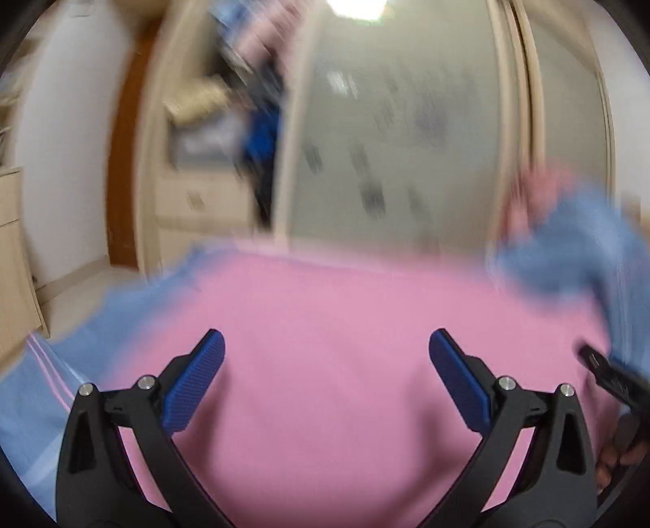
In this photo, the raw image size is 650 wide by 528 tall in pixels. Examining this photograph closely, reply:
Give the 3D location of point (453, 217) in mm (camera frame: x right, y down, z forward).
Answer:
(458, -154, 800)

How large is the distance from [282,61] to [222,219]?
680 millimetres

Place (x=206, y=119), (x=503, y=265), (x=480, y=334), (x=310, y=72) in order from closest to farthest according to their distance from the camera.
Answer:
(x=480, y=334), (x=503, y=265), (x=310, y=72), (x=206, y=119)

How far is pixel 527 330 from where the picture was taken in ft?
0.55

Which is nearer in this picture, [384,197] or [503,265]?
[503,265]

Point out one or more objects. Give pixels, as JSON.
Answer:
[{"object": "large pink cloth garment", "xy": [345, 366]}]

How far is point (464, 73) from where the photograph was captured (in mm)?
630

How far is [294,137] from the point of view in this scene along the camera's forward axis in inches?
28.33

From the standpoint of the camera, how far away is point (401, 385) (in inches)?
5.03

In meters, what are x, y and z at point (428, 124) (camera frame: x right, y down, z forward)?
(0.348, -0.460, 0.706)

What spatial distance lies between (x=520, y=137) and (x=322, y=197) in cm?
88.4

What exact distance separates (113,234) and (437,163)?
6.887 ft

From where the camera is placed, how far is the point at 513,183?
0.72 meters

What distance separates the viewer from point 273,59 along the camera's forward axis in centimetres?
76.1

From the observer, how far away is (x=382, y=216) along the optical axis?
2.641 feet

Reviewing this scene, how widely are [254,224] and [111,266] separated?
1567 mm

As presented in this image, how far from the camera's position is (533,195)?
0.58 metres

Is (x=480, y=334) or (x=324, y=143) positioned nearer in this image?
(x=480, y=334)
